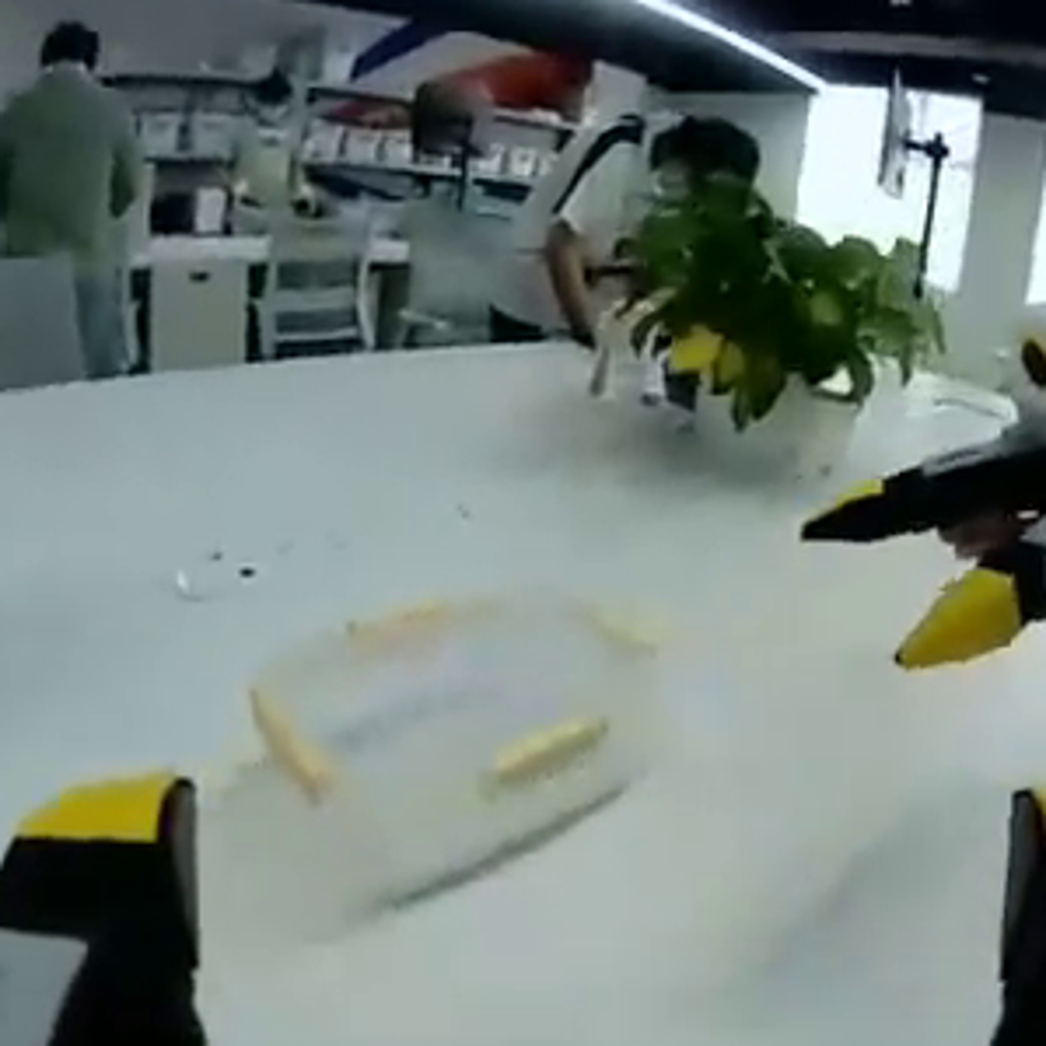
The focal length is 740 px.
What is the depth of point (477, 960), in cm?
24.1
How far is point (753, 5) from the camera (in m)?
4.364
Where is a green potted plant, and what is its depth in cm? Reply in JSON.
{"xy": [771, 309], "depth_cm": 75.4}
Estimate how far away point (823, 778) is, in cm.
37.4
